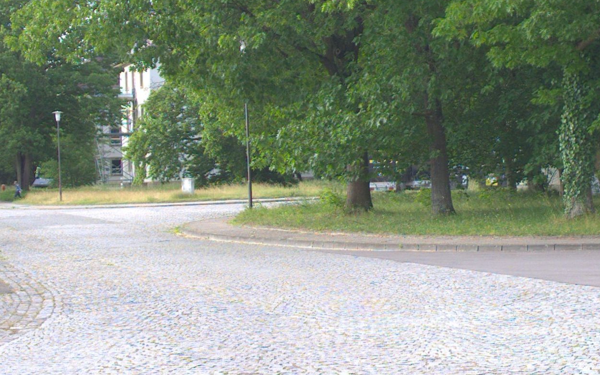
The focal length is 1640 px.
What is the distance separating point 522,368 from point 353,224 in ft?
90.8

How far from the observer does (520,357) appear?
40.8 ft

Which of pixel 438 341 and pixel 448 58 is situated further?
pixel 448 58

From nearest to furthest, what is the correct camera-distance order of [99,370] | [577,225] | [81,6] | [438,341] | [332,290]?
[99,370] → [438,341] → [332,290] → [577,225] → [81,6]

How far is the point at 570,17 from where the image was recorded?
27439 mm

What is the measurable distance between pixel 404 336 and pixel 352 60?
2877cm

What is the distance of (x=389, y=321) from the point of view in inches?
639

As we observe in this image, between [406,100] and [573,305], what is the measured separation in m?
19.1

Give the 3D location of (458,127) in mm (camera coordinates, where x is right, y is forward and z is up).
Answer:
(3665, 37974, 1389)

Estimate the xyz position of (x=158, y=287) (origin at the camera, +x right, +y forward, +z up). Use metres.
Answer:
(-1.94, 22.65, -1.36)

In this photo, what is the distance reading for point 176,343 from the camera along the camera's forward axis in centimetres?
1508

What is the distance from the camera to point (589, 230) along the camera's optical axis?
3038 cm

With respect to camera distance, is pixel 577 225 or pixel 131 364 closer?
pixel 131 364

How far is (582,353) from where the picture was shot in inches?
489

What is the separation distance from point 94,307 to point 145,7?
22.3 meters

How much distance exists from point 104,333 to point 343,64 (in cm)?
2644

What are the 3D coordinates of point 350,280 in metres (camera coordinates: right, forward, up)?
(0.68, 22.02, -1.23)

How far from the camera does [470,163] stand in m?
43.3

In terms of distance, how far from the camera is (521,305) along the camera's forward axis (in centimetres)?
1741

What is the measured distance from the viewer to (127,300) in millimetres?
20417

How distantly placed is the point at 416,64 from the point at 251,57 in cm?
411

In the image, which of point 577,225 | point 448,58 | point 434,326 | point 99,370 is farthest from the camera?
point 448,58

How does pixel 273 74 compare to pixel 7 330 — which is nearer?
pixel 7 330
